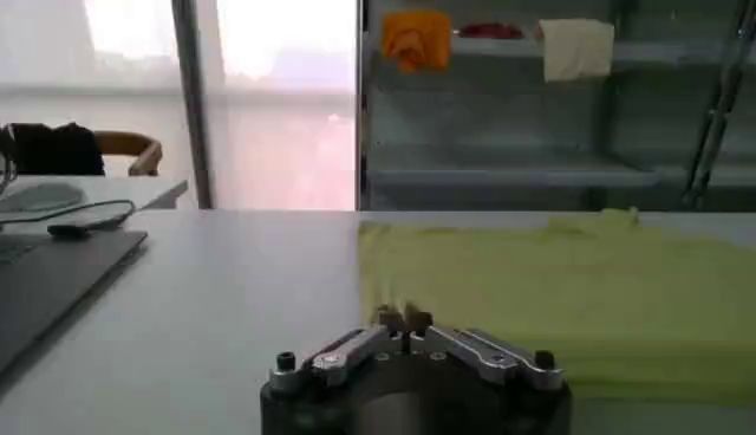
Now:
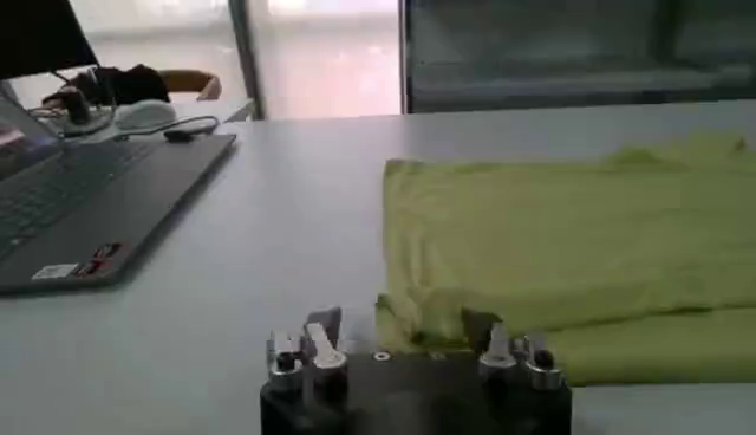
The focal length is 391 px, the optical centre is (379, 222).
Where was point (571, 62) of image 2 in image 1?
[522, 151]
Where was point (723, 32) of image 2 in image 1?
[653, 135]
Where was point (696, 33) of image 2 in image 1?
[631, 134]
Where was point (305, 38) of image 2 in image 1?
[260, 110]
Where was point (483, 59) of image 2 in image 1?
[439, 143]
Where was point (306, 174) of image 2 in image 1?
[224, 300]
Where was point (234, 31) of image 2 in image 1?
[184, 97]
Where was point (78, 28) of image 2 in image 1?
out of view
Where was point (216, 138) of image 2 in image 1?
[119, 238]
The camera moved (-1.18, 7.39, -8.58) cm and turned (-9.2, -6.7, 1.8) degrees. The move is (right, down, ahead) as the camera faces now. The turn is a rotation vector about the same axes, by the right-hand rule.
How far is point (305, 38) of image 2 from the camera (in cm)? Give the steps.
In image 1: (260, 110)
Lens distortion: small
Corrected for the turn = (260, 110) rotated by (9.2, 6.7, -1.8) degrees = (298, 46)
Parallax in y = 46 − 38 = 8 px, too small to triangulate
Depth ≈ 167.7 cm
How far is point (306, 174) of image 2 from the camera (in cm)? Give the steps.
In image 1: (224, 300)
Lens distortion: small
Corrected for the turn = (224, 300) rotated by (9.2, 6.7, -1.8) degrees = (279, 238)
Parallax in y = 238 − 174 = 64 px
Pixels from centre = 238 − 222 = 16 px
Depth = (focal length × move down − pixels from centre × move ahead) ÷ parallax = (391 × 7.39 − 16 × (-8.58)) ÷ 64 = (2889.49 − (-137.28)) ÷ 64 = 3026.77 ÷ 64 = 47.3 cm
